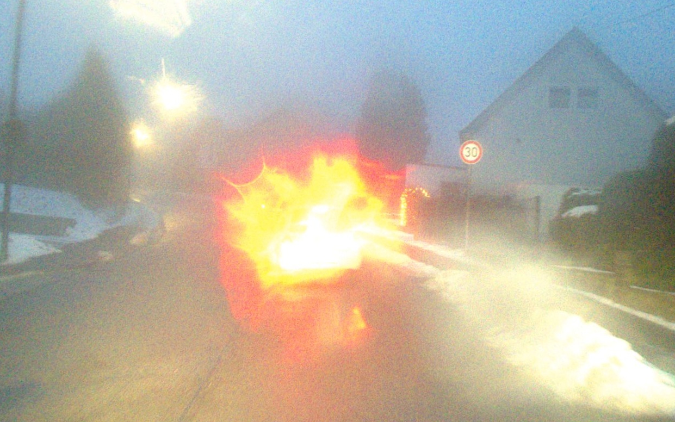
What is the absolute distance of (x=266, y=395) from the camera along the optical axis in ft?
23.7

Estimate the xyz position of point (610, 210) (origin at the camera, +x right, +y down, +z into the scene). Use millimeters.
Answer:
(4143, -8, 13168)

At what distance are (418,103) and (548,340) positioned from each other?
578 inches

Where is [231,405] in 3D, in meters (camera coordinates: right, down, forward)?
(-0.83, 1.46, 6.95)

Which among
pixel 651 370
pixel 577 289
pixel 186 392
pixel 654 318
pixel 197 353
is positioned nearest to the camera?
pixel 651 370

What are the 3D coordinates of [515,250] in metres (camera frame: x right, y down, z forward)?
(4.06, 0.86, 19.95)

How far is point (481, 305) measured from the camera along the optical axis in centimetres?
1256

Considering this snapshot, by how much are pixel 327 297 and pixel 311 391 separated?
6904 millimetres

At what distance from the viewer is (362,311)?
12261mm

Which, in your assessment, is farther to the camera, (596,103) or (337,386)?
(596,103)

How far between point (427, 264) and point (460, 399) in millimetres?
12126

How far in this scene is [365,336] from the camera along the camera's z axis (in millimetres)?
10007

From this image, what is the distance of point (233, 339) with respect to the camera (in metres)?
9.82

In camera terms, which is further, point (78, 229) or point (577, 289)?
point (78, 229)

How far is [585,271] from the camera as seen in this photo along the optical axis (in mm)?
14128

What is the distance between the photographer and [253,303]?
1360 cm

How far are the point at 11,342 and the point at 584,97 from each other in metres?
32.9

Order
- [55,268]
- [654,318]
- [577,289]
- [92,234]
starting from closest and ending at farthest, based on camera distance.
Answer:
[654,318] < [577,289] < [55,268] < [92,234]

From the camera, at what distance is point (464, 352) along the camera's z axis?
8.95 m

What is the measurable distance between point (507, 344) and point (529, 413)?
3158mm

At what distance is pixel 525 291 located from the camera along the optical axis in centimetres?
1374

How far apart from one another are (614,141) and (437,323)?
29.4m

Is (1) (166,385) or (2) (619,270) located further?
(2) (619,270)
